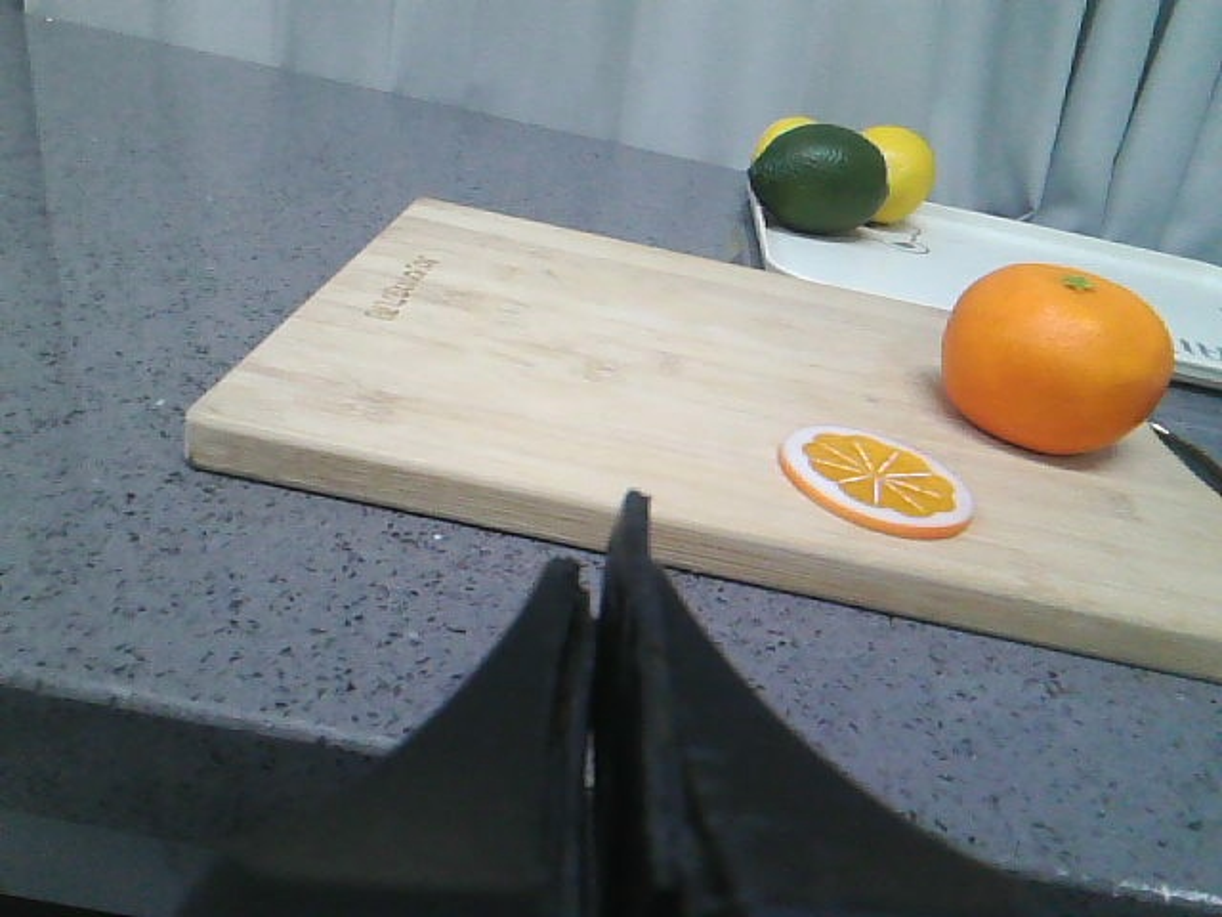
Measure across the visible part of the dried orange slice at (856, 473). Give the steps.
Actual size ≈ 5.7 cm
Opposite edges: (783, 445), (968, 518)
Size in pixels = √((968 - 783)² + (518 - 445)²) = 199 px
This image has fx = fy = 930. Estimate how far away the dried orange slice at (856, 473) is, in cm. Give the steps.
Distance from the camera = focal length · actual size / size in pixels = 930 · 5.7 / 199 = 26.6 cm
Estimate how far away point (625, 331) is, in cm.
36.0
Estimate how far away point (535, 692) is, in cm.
8.6
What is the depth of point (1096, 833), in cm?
20.3
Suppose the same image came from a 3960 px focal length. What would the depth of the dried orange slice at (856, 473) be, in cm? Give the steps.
Distance from the camera = focal length · actual size / size in pixels = 3960 · 5.7 / 199 = 113.4 cm
